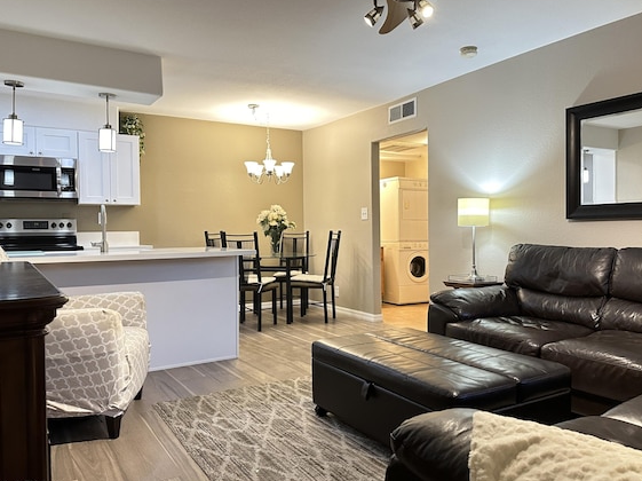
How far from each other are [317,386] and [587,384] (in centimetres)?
146

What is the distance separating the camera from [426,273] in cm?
742

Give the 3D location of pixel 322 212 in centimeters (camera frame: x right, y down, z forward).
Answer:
(2, -39, 700)

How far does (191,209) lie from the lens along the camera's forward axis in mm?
6579

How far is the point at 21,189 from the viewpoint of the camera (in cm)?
515

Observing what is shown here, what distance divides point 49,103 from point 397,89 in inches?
144

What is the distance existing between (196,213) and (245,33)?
337 cm

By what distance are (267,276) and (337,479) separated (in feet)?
16.0

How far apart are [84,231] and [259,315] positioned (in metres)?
2.33

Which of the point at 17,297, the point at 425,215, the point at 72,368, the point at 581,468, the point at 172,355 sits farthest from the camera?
the point at 425,215

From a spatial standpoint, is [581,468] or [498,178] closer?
[581,468]

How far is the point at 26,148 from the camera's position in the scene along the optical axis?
17.1ft

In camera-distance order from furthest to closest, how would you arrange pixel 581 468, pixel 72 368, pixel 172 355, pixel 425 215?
pixel 425 215
pixel 172 355
pixel 72 368
pixel 581 468

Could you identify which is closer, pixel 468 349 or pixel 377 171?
pixel 468 349

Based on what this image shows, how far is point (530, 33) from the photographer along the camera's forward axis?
365cm

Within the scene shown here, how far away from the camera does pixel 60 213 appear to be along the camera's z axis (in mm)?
5749

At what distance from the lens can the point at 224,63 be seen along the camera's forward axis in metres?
4.30

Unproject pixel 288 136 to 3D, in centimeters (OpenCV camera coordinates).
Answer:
(-46, -149, 723)

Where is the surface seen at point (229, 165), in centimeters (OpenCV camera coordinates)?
(-123, -101, 680)

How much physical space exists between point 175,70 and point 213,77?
0.35 meters

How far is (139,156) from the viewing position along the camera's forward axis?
5.91 metres

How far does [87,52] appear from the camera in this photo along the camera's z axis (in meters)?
3.90

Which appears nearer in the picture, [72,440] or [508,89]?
[72,440]
